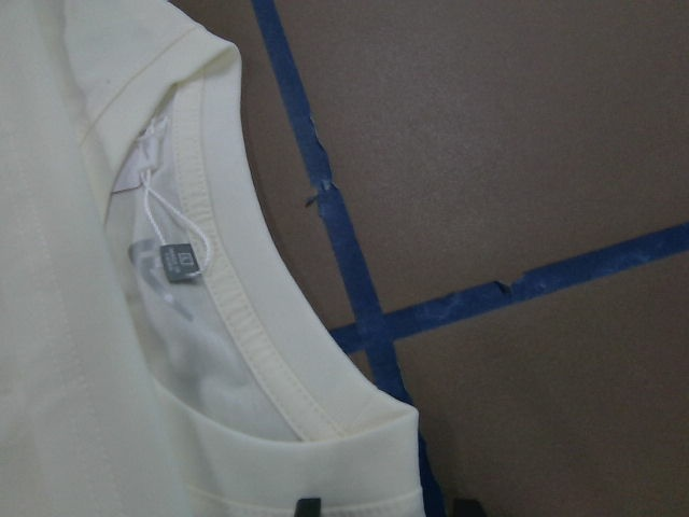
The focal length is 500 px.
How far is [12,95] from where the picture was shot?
215mm

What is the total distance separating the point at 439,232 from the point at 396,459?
0.268 feet

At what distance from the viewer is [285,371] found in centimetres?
16.6

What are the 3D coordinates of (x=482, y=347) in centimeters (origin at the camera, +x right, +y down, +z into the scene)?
(4.7, 3.1, 17.0)

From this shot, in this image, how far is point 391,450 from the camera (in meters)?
0.151

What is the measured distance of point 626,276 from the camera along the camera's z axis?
177mm

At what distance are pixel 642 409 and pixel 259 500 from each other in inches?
4.92

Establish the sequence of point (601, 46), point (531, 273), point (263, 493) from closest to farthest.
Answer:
point (263, 493), point (531, 273), point (601, 46)

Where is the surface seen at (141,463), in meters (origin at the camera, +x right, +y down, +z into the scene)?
(-0.063, 0.064, 0.154)

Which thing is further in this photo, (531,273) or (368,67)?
(368,67)

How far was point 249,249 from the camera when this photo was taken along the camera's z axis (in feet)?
0.608

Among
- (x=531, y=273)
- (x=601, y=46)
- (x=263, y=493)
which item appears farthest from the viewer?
(x=601, y=46)

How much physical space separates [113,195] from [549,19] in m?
0.203

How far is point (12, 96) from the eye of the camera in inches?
8.44

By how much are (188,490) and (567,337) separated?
0.134 metres

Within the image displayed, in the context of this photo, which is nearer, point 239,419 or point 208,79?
point 239,419

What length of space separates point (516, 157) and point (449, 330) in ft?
0.251

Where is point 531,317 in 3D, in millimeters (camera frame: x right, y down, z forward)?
(64, 21, 173)

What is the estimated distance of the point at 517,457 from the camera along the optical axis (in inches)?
6.17

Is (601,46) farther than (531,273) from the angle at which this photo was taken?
Yes

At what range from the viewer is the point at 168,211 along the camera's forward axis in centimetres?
19.4

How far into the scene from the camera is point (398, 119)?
20.7 centimetres

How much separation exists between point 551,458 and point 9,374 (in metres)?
0.181
